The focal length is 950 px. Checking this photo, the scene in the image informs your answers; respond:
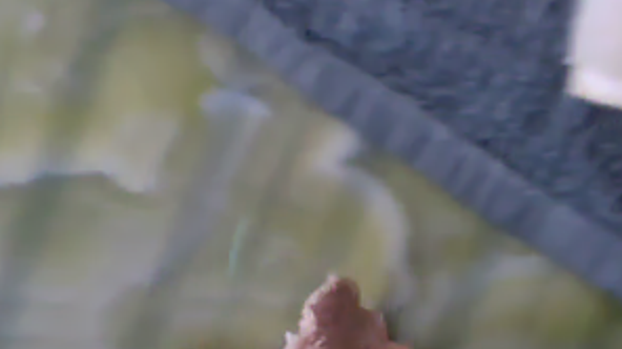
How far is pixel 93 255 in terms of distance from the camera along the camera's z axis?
0.881 feet

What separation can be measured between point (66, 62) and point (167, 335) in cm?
8.1

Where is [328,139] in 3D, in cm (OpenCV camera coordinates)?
(0.5, -0.9, 26.2)

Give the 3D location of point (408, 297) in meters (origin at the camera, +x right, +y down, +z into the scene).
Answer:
(0.028, 0.035, 0.265)

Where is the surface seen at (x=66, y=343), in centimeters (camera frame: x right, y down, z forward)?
(-7.0, 4.8, 27.2)

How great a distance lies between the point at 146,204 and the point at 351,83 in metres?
0.067

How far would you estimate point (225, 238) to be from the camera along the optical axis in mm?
266

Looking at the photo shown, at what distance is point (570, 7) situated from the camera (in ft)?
0.814

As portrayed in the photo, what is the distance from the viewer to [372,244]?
264 millimetres

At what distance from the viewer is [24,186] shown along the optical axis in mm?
267

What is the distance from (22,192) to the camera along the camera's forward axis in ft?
0.878

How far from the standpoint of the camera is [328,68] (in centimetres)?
25.4

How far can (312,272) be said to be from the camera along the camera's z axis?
0.266 metres

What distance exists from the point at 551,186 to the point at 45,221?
0.140 meters

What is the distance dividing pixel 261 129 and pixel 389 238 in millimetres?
47

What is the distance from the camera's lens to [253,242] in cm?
26.6

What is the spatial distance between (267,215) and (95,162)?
0.050 m

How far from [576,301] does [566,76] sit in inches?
2.48
